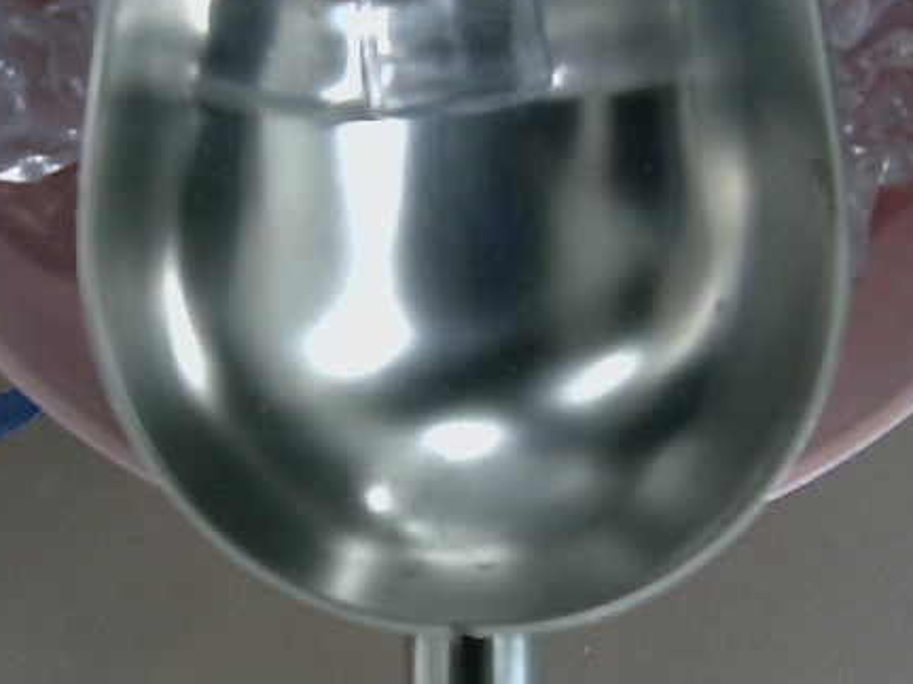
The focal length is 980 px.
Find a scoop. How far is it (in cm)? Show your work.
Position in the image: (473, 365)
Endpoints: (111, 396), (822, 396)
Apparent size = 822 - 111 = 711 px
Actual size ≈ 9.0 cm
Distance from the camera = focal length * actual size / apparent size = 980 * 9.0 / 711 = 12.4 cm
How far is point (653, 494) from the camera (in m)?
0.127
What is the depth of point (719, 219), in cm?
13.0
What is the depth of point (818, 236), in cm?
12.7
